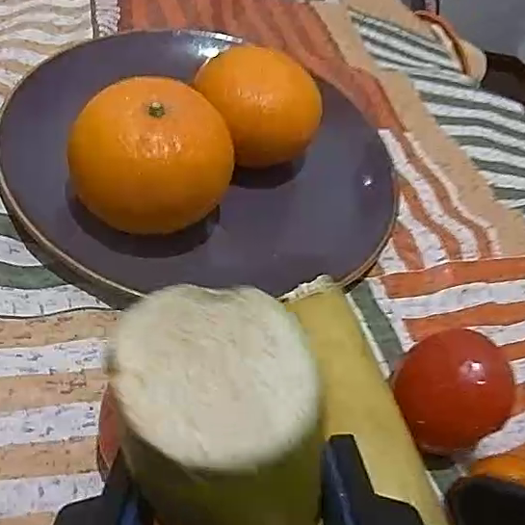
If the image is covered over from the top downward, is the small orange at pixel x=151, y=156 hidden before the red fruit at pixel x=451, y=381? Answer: Yes.
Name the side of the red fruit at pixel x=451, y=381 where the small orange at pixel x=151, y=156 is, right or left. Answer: Left.
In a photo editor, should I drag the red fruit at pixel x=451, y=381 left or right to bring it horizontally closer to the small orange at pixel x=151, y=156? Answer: Left.
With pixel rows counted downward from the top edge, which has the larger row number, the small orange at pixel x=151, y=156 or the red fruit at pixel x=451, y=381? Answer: The red fruit.
